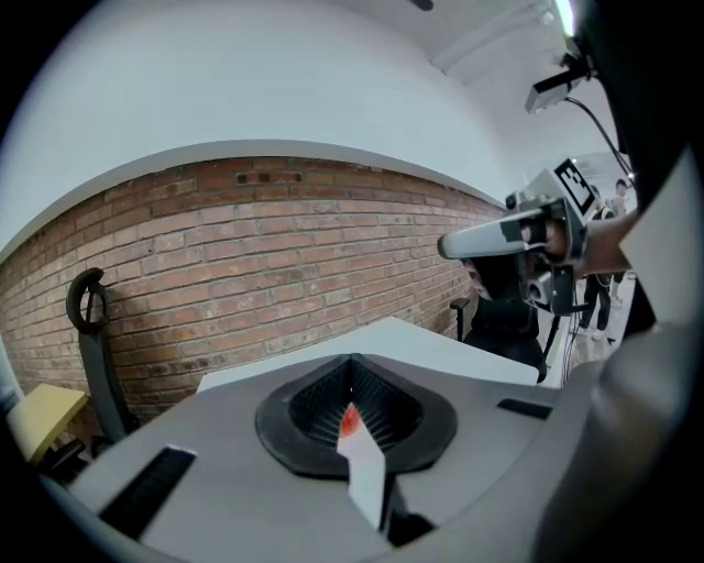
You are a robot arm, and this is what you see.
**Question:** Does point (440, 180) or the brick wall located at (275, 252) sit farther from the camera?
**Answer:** point (440, 180)

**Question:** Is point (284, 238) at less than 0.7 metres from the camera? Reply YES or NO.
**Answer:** YES

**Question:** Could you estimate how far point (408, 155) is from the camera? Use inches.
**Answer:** 23.0

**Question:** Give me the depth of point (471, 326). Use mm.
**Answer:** 1049

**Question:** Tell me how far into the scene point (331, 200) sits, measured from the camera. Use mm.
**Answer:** 589

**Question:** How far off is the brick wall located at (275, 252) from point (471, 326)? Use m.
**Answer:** 1.340

